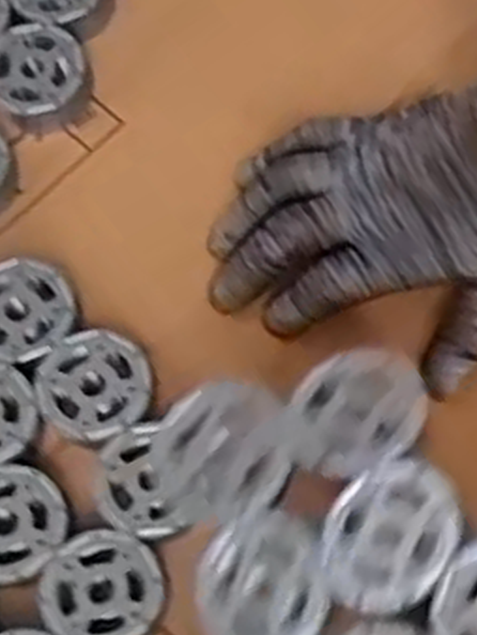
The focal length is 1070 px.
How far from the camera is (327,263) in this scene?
490 mm

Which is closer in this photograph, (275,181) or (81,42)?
(275,181)

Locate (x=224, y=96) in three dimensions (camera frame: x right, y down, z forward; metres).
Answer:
(-0.006, -0.118, 0.595)

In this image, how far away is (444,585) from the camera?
0.35 m

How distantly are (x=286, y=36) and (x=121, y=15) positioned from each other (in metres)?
0.09

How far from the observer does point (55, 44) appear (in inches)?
22.71

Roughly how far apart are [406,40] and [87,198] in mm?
201

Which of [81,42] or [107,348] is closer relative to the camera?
[107,348]

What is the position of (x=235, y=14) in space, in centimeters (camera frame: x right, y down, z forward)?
(0.0, -16.2, 59.9)

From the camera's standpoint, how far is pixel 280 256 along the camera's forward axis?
50.3 cm

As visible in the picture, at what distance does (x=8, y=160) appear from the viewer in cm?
54.8

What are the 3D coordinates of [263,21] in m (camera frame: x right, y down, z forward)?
(0.015, -0.159, 0.600)

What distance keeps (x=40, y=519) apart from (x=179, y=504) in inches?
2.44

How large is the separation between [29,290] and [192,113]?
13.7 centimetres

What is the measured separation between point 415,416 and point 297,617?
0.09 m

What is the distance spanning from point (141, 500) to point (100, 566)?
33 mm

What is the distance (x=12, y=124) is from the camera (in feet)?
1.91

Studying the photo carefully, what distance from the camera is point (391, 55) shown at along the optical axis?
61.6 centimetres

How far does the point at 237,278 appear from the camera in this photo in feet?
1.70

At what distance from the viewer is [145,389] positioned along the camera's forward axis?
499 mm
